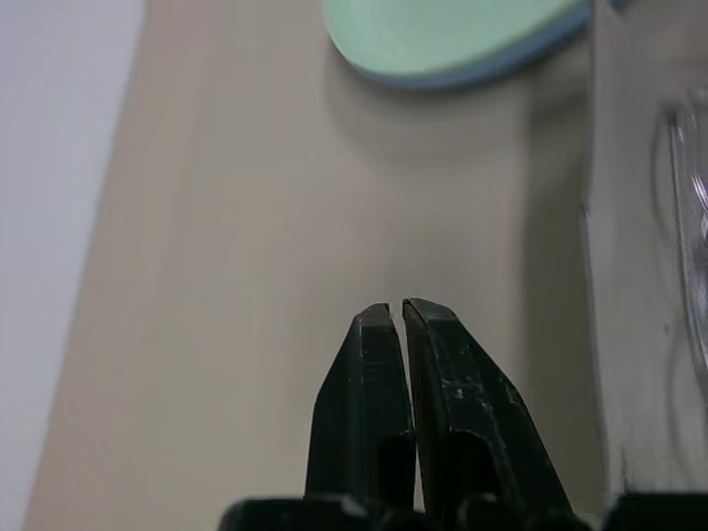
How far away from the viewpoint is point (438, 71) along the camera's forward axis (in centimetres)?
19.7

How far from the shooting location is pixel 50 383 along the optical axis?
452 mm

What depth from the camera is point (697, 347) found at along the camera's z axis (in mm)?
128

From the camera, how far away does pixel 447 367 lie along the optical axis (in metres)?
0.070

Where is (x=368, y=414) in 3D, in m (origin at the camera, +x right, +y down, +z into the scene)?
(0.002, 0.021, 0.061)

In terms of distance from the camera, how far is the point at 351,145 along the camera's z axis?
9.48 inches

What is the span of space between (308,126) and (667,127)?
0.187m

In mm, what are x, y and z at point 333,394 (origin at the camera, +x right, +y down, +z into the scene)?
(-3, 19, 66)

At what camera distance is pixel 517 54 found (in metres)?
0.171

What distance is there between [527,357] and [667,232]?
6.0 centimetres

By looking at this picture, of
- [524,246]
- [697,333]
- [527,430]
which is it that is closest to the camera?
[527,430]

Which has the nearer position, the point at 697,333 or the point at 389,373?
the point at 389,373

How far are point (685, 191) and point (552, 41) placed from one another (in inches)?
3.01

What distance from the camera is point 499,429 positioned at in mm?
61

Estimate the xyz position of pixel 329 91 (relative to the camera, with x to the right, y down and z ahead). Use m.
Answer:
(-0.014, -0.106, 0.262)

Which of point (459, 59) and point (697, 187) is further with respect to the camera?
point (459, 59)

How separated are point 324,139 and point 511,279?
0.467 ft

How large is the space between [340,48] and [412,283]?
5.61 inches

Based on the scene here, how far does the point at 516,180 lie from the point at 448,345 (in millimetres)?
121

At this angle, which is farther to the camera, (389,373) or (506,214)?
(506,214)

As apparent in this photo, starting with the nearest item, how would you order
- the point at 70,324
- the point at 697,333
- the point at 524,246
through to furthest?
the point at 697,333 < the point at 524,246 < the point at 70,324

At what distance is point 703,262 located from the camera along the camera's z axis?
130 mm

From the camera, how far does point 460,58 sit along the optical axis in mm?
189
